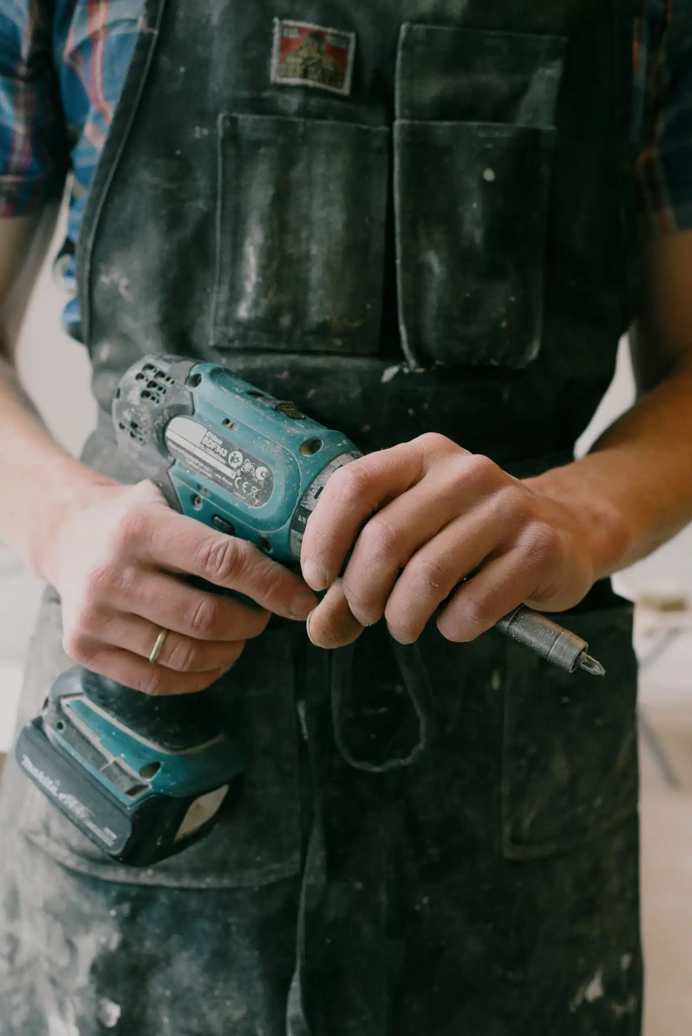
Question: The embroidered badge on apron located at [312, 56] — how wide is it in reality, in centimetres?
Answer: 4.2 cm.

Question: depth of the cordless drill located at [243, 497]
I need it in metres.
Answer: 0.611 m.

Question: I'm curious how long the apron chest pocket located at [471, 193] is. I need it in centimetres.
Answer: 17.4 cm.

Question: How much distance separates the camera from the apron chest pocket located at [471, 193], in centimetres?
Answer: 66.6 cm.

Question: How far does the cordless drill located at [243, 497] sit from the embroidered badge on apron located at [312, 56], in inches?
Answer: 9.0 in.

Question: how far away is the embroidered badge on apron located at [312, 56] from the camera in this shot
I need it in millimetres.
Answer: 648 mm.

